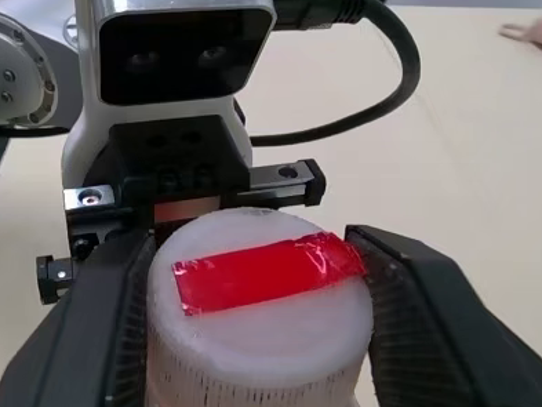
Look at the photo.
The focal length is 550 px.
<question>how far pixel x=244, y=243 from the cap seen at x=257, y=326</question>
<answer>18 mm.</answer>
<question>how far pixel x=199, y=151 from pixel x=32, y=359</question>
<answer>94 mm.</answer>
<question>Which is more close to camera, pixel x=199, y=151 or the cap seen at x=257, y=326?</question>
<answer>The cap seen at x=257, y=326.</answer>
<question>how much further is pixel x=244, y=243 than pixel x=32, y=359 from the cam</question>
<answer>35 mm.</answer>
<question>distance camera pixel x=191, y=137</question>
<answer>150 mm.</answer>
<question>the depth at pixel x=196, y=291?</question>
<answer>86 mm.</answer>
